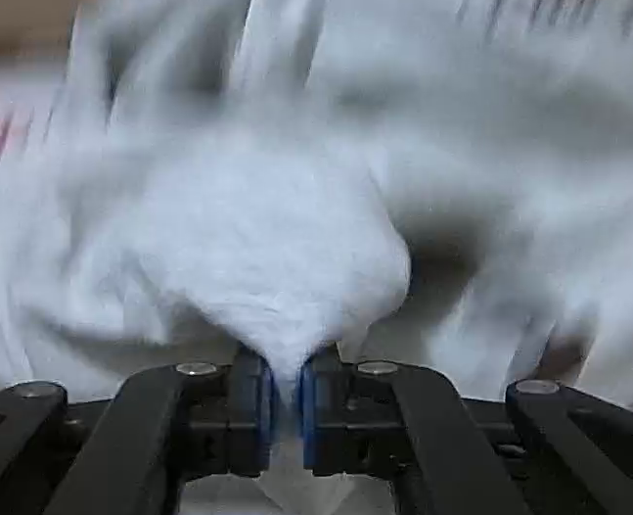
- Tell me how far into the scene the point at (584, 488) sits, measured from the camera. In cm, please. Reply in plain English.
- 7.1 cm or so.
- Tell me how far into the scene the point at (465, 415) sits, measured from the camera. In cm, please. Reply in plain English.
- 8.5 cm or so.
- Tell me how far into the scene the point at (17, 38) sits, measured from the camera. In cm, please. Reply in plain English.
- 43.5 cm or so.
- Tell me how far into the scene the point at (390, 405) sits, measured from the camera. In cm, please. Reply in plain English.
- 9.6 cm or so.
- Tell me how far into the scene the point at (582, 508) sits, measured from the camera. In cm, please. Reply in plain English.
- 7.1 cm or so.
